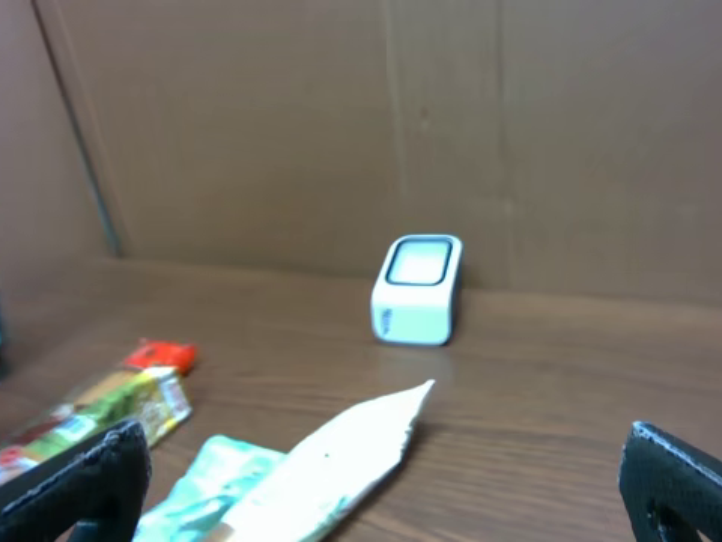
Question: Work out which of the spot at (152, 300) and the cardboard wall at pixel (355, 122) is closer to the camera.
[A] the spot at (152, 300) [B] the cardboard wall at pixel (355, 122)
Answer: B

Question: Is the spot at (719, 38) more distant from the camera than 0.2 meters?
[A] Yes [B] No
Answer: A

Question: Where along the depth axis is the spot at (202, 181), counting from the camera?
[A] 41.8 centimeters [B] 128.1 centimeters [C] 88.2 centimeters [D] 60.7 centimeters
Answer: C

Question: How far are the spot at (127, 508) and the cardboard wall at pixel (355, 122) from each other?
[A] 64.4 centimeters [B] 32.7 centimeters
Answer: A

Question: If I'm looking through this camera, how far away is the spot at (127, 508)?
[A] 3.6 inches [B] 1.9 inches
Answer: A

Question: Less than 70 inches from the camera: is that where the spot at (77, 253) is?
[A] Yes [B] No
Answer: A

